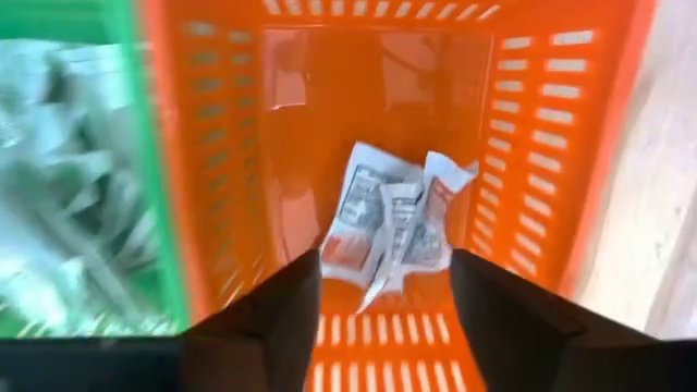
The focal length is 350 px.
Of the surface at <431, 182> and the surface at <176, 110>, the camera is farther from the surface at <431, 182>.
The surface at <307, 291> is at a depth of 8 cm.
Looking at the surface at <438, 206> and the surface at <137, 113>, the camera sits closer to the surface at <137, 113>.
